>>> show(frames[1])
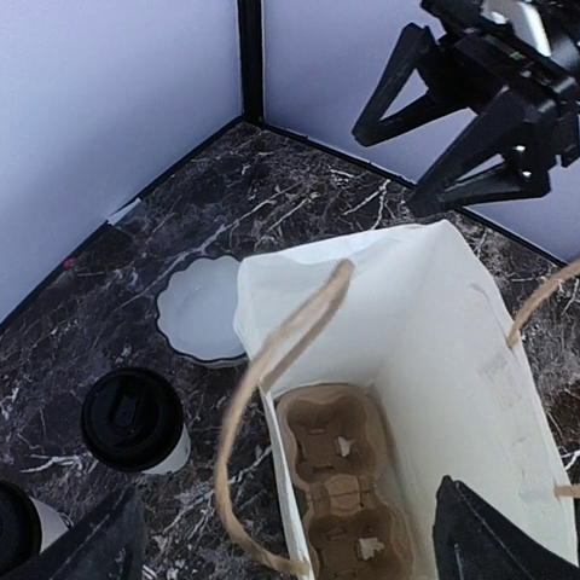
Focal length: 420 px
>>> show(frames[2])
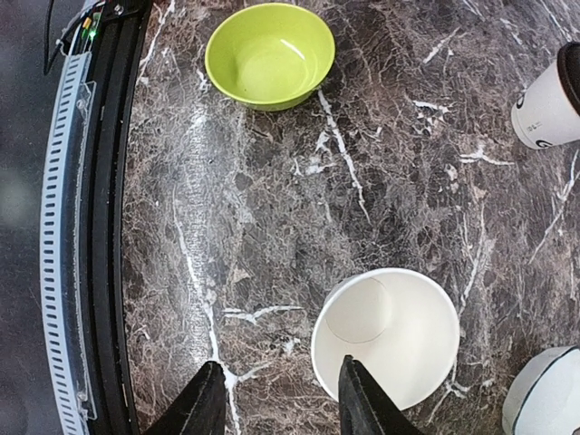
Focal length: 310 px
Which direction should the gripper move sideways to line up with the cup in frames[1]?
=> left
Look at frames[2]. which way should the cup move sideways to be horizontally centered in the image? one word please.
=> left
